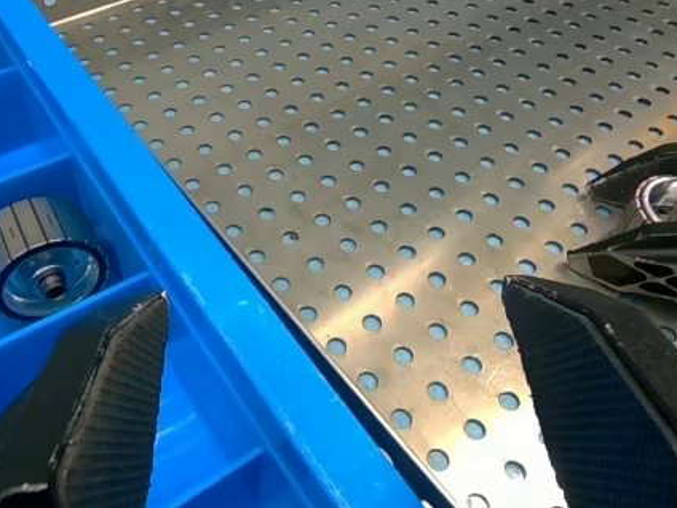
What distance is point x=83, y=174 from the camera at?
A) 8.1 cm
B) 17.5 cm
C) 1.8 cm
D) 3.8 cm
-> B
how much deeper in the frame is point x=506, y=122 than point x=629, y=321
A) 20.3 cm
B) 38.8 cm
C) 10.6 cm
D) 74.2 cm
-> A
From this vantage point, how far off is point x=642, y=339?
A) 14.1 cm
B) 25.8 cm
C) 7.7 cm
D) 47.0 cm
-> C
